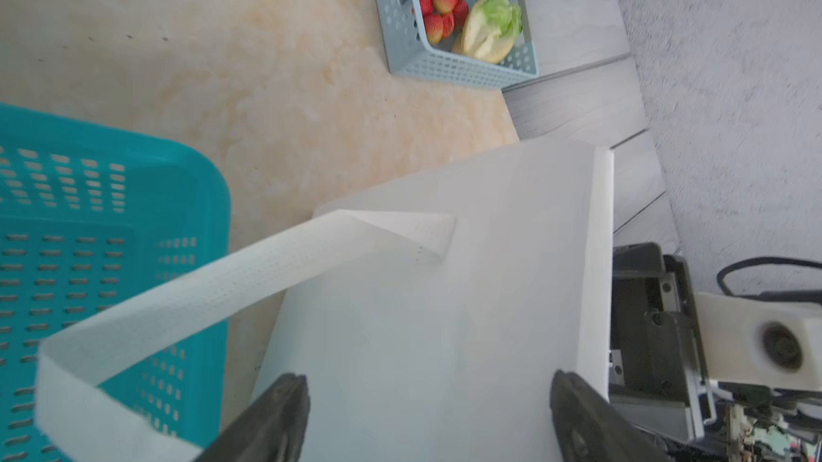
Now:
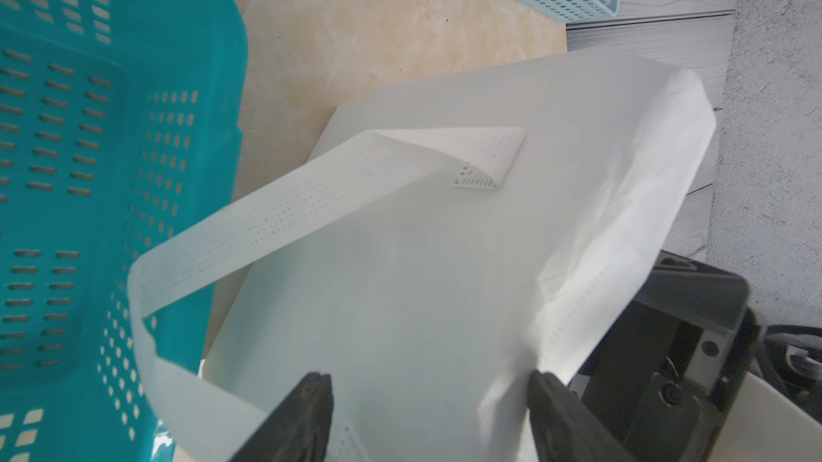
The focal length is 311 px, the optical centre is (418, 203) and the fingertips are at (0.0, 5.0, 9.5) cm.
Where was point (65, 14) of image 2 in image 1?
[91, 202]
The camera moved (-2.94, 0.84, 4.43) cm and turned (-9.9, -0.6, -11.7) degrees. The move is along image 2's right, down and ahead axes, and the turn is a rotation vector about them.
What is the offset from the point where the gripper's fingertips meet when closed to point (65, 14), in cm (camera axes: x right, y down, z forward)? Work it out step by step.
Same point in image 1: (91, 202)
Lens distortion: small, but non-square pixels can throw off triangulation
Depth by eye: about 15.2 cm
Right of the camera: about -17.3 cm
Down from the camera: about -8.7 cm
From the fingertips = (right, down, depth) - fingertips = (-17.3, -8.7, 15.2) - (0.0, 5.0, 9.5) = (-17.3, -13.7, 5.7) cm
Is that point where the fingertips would close? no
